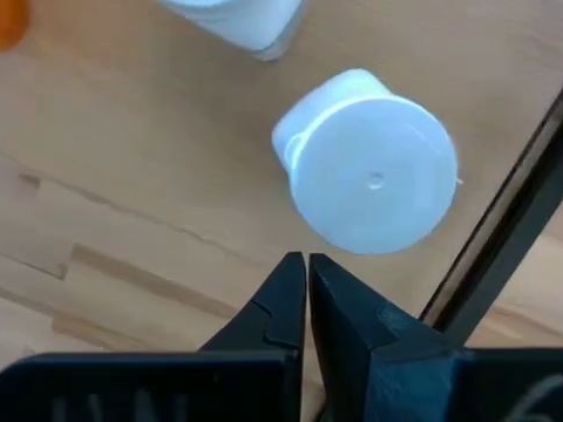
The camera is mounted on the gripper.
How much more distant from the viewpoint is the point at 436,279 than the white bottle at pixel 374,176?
around 9 centimeters
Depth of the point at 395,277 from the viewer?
around 19 centimeters
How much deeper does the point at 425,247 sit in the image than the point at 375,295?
around 11 centimeters
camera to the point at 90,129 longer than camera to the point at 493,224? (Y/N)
N
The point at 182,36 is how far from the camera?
around 16 centimeters
